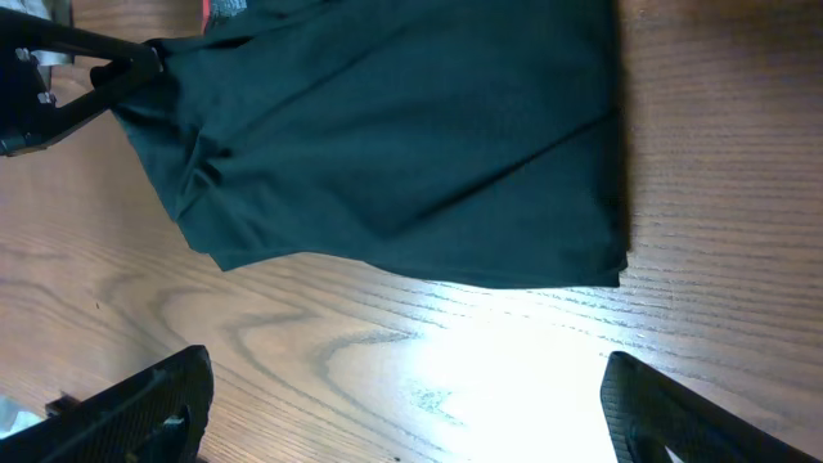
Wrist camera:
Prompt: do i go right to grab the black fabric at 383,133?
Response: No

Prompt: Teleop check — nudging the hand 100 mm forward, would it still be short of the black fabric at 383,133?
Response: Yes

